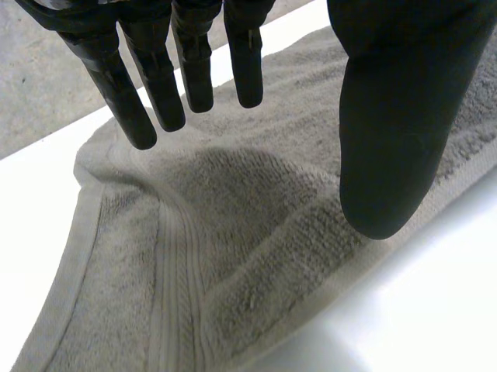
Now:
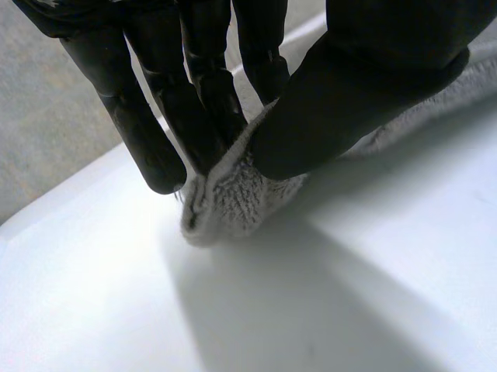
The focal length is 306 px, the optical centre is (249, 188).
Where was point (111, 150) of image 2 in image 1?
[5, 158]
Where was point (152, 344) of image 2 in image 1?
out of view
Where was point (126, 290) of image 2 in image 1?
out of view
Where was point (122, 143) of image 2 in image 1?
[18, 152]
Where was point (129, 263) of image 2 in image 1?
out of view
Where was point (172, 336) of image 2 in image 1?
out of view
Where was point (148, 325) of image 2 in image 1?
out of view
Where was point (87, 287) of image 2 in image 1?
out of view
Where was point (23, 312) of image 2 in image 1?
out of view
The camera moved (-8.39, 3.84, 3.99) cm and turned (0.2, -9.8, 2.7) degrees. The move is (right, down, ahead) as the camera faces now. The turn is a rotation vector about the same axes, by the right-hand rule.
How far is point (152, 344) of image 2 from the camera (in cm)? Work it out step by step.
Same point in image 1: out of view, so can't triangulate
Estimated depth ~ 15.5 cm
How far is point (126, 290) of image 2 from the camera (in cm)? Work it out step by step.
Same point in image 1: out of view, so can't triangulate
Estimated depth ~ 20.1 cm
